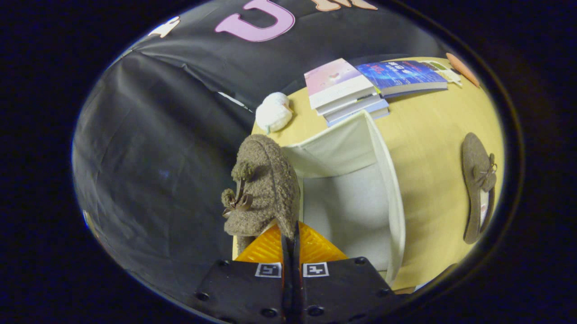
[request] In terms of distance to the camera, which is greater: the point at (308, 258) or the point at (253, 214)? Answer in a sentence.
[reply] The point at (253, 214) lies farther out.
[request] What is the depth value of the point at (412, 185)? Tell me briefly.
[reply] 20.1 cm.
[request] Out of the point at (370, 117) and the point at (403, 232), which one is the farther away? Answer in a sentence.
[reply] It would be the point at (370, 117).
